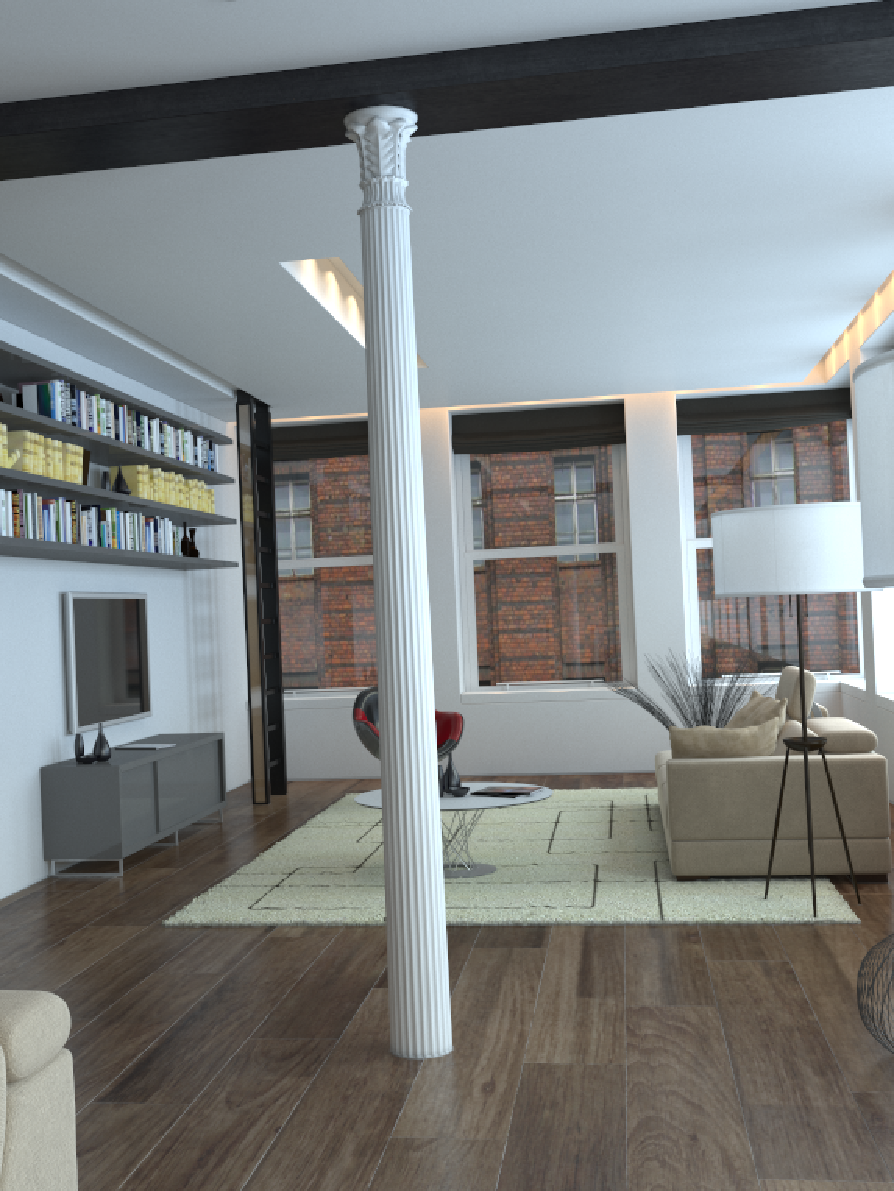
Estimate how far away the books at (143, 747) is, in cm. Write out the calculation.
Edge pixels: (117, 745), (173, 747)
Physical size ≈ 34.7 cm
Apparent size = √((173 − 117)² + (747 − 745)²) = 56 px
Focal length ≈ 1380 px
Depth = focal length × physical size / apparent size = 1380 × 34.7 / 56 = 855.1 cm
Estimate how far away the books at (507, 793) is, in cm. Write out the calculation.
Edge pixels: (470, 792), (537, 791)
Physical size ≈ 34.1 cm
Apparent size = √((537 − 470)² + (792 − 791)²) = 67 px
Depth = focal length × physical size / apparent size = 1380 × 34.1 / 67 = 702.4 cm
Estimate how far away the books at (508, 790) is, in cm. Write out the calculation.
Edge pixels: (475, 791), (543, 789)
Physical size ≈ 35.0 cm
Apparent size = √((543 − 475)² + (791 − 789)²) = 68 px
Depth = focal length × physical size / apparent size = 1380 × 35.0 / 68 = 710.3 cm
